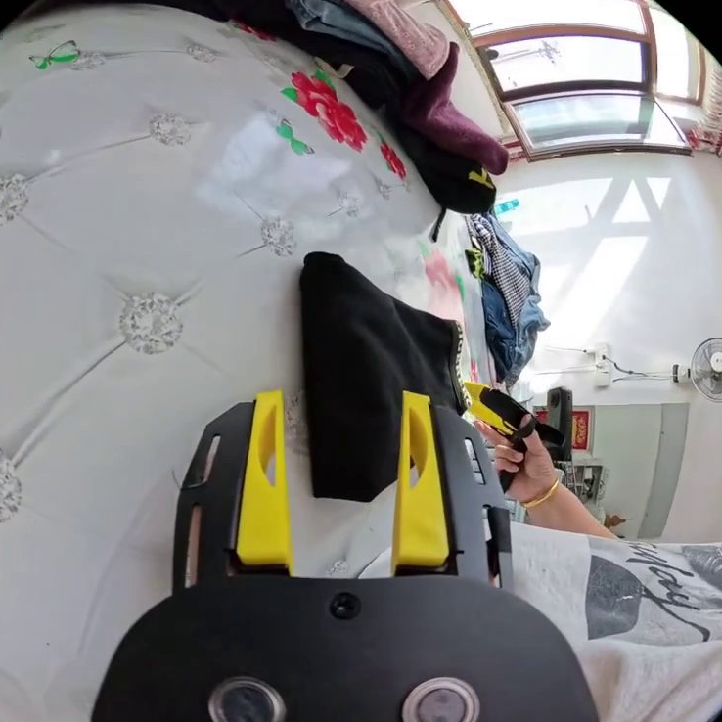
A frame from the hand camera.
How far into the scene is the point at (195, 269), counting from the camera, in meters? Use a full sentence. In camera coordinates, the point at (195, 269) has a depth of 0.186 meters.
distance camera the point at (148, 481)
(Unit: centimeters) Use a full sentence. The distance from the camera to the point at (148, 481) is 13.3 centimeters.
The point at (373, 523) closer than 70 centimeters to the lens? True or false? True.
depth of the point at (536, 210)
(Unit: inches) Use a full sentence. From the viewpoint of this photo, the point at (536, 210) is 95.0 inches away.
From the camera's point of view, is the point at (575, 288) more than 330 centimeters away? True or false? False.
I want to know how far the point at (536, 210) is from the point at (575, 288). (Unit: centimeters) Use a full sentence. The real-world distance between the point at (536, 210) and the point at (575, 288) is approximately 92.7 centimeters.
